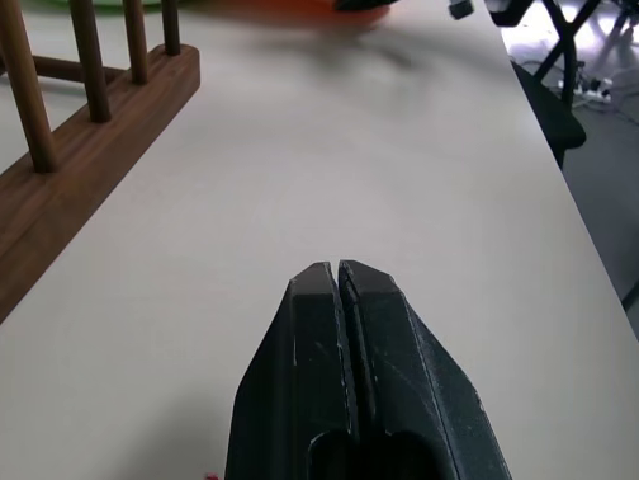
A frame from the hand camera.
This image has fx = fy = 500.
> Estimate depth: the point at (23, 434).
The depth is 11.6 centimeters.
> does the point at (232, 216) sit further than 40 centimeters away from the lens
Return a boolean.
false
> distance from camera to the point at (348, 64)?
Maybe 30.8 centimeters.
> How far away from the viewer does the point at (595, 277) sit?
The camera is 18.8 centimeters from the point at (595, 277).
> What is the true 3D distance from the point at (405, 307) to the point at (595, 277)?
Somewhere around 14.1 centimeters.
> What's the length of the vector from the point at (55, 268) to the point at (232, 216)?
I get 6.3 centimeters.
